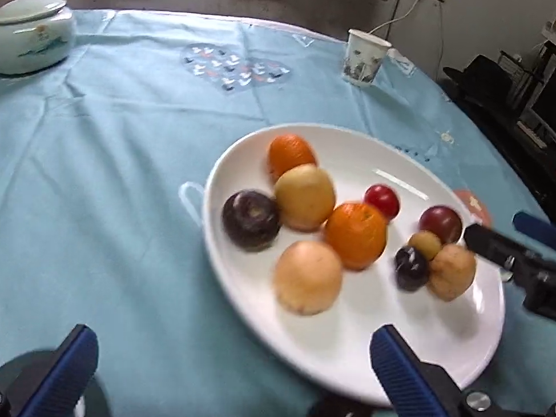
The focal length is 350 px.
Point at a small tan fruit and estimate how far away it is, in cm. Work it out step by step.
Location: (307, 271)
Edge pixels: (303, 315), (312, 241)
Apparent span = √((312 − 303)² + (315 − 241)²) = 75 px
True span ≈ 4.5 cm
Depth = focal length × true span / apparent span = 350 × 4.5 / 75 = 21.0 cm
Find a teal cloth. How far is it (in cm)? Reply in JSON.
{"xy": [50, 217], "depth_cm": 23.2}
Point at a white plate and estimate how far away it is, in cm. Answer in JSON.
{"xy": [326, 346], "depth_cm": 20.1}
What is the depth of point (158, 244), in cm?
23.5
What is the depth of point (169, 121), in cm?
33.7
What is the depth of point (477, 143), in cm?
44.3
